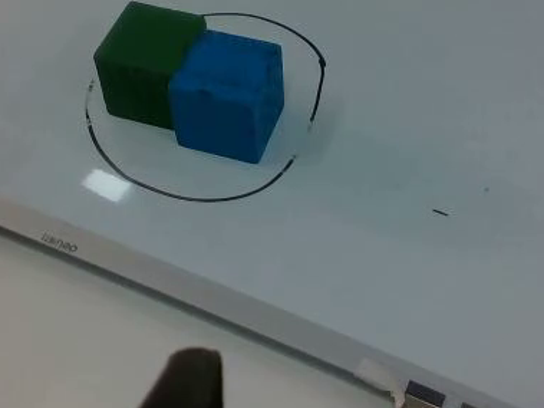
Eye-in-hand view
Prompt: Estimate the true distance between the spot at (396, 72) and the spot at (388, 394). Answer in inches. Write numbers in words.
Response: Eight inches.

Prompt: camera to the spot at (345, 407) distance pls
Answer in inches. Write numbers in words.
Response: Sixteen inches.

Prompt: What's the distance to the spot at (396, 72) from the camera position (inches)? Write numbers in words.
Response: Twenty-one inches.

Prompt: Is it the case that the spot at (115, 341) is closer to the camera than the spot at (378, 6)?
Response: Yep.

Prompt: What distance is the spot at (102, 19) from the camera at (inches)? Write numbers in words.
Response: Twenty-three inches.

